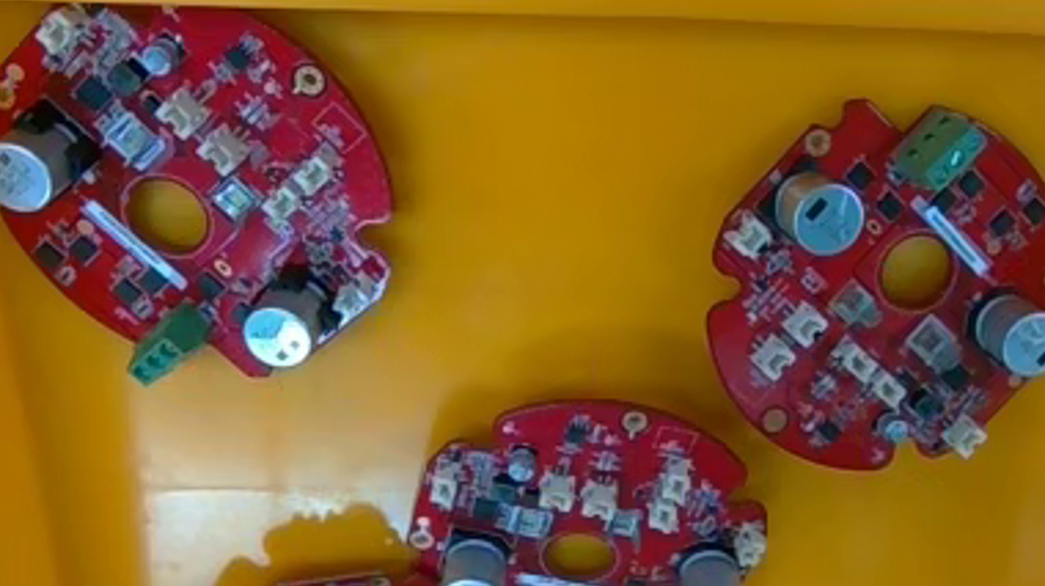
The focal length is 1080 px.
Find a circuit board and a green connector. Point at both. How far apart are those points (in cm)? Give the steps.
Circuit board: at (815, 339), depth ≈ 25.9 cm
Green connector: at (182, 331), depth ≈ 25.0 cm
Difference in the image plane ≈ 14.8 cm
Depth difference = 25.9 - 25.0 = 0.9 cm
Distance = √(difference in the image plane² + depth difference²) = √(14.8² + 0.9²) = 14.8 cm
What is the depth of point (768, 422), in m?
0.27
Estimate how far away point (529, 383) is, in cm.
27.5
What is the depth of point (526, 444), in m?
0.27
